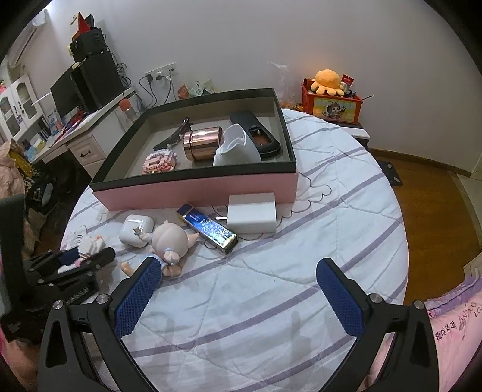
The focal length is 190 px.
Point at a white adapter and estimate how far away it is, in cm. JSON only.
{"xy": [251, 212], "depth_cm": 18.5}
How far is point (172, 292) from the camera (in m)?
0.164
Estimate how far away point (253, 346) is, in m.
0.123
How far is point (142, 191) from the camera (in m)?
0.209
